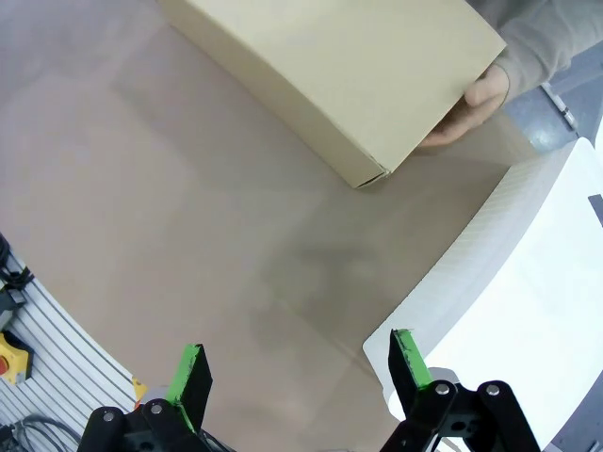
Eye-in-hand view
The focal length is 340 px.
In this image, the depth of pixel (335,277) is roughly 14.8 inches.
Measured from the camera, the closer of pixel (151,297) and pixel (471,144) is pixel (471,144).
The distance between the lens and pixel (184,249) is 15.6 inches.
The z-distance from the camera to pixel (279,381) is 15.4 inches.
